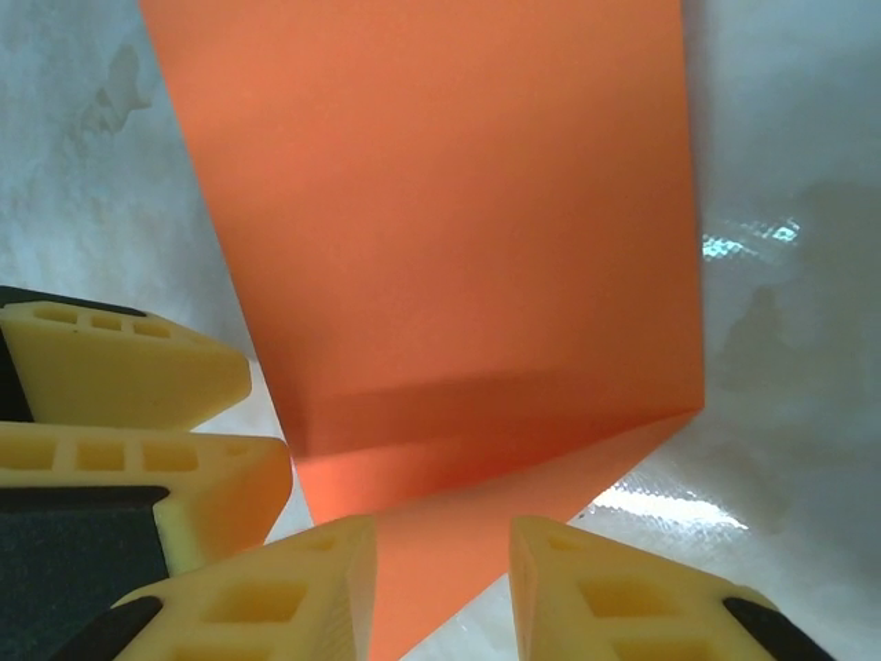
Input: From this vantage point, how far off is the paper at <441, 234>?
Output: The paper at <441, 234> sits about 11.7 cm away.
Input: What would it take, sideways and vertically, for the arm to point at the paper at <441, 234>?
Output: 0.0 cm to the left and 4.1 cm up should do it.
